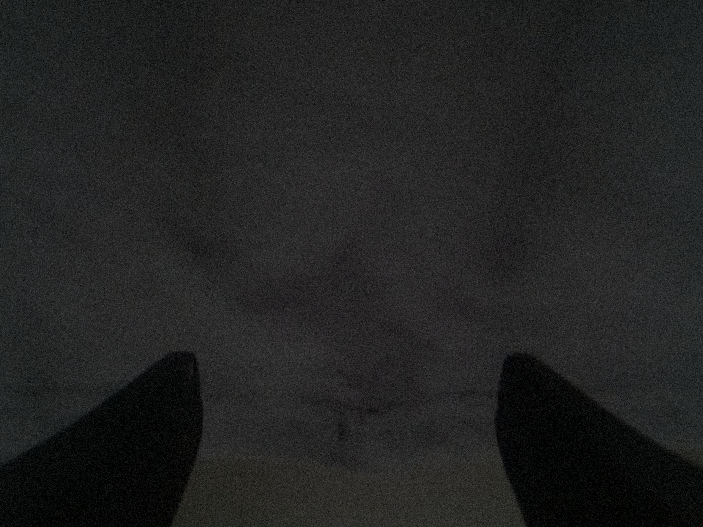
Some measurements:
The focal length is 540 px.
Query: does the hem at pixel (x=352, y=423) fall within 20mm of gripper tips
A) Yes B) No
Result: B
